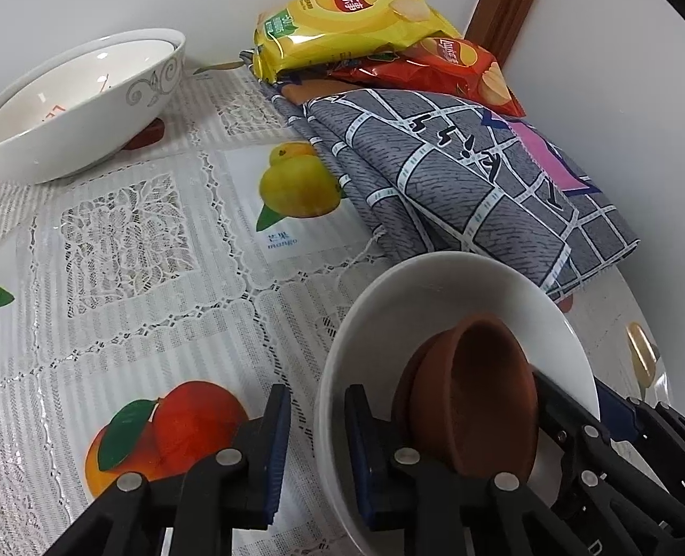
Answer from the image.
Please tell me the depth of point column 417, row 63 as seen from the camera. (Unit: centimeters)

27

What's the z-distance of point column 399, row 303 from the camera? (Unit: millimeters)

119

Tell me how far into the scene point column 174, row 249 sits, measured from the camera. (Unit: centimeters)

16

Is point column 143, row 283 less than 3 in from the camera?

No.

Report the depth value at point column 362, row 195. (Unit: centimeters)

19

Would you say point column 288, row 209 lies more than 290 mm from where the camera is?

No.

